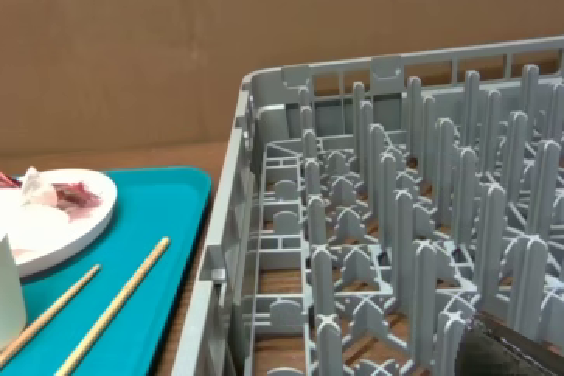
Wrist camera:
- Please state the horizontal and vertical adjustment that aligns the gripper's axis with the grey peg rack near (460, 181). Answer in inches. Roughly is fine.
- Right: 7 inches / down: 4 inches.
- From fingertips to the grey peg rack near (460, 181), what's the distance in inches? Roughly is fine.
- Approximately 12 inches.
